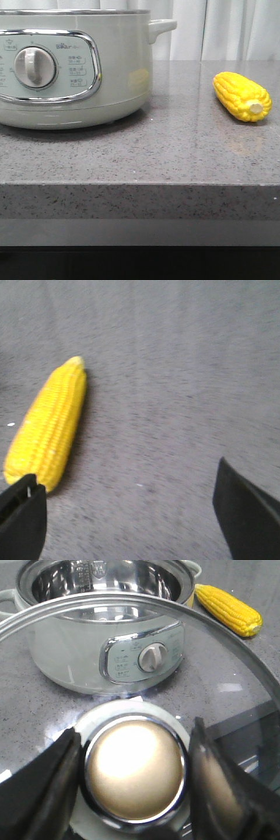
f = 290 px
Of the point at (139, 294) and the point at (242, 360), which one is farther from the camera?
It's the point at (139, 294).
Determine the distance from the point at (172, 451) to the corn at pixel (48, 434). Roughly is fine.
The distance is about 13 cm.
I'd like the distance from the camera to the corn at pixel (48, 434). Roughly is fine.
Its depth is about 26 cm.
